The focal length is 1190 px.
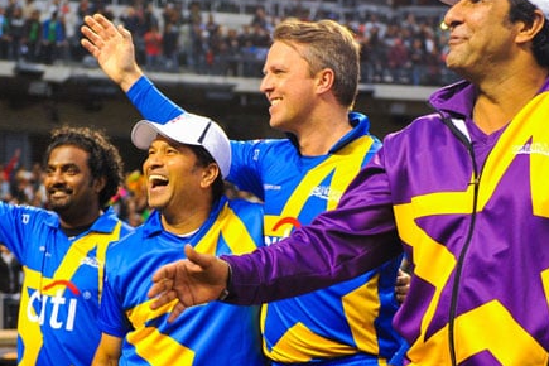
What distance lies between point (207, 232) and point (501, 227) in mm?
1708

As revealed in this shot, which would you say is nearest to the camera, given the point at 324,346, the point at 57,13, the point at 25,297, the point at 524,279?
the point at 524,279

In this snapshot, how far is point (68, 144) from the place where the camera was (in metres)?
5.64

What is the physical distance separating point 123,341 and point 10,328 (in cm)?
846

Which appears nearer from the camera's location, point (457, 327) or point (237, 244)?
point (457, 327)

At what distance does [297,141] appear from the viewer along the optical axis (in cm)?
450

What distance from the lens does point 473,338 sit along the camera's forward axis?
277 centimetres

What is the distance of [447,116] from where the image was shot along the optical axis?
3.06 m

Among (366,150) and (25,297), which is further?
(25,297)

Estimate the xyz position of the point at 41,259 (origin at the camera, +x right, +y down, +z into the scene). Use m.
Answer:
(-1.07, 0.35, 5.46)

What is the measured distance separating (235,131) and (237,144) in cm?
2479

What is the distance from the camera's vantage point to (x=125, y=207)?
19555 millimetres

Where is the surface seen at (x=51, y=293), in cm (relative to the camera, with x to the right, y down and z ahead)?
(-100, 50, 536)

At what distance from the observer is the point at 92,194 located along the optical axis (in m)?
5.63

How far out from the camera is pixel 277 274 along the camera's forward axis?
9.82ft

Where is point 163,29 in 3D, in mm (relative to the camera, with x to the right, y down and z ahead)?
(-2616, -3613, 28124)

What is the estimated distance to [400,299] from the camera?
158 inches

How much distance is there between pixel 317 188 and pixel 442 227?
141 centimetres

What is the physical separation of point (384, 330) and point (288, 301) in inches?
13.7

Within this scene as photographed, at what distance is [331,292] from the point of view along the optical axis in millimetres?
4041

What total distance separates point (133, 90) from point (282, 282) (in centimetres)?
193

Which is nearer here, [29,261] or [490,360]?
[490,360]

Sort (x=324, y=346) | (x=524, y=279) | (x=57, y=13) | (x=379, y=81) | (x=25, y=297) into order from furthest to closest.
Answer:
(x=379, y=81) → (x=57, y=13) → (x=25, y=297) → (x=324, y=346) → (x=524, y=279)
